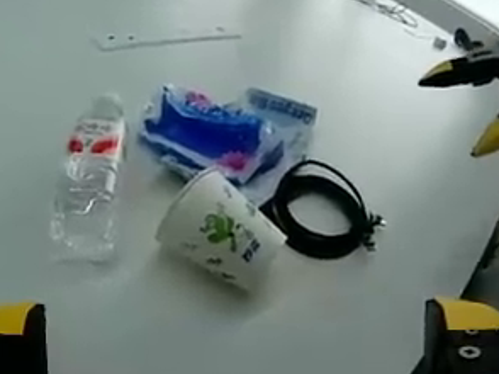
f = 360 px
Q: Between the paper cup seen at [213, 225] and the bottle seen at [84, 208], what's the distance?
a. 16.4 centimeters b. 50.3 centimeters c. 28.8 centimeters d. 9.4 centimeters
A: d
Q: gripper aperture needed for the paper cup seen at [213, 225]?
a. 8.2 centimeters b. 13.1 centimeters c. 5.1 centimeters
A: a
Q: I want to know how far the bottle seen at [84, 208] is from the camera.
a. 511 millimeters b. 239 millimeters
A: b
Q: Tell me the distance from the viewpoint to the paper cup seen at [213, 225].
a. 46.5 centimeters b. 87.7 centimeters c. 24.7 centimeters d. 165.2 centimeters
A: c
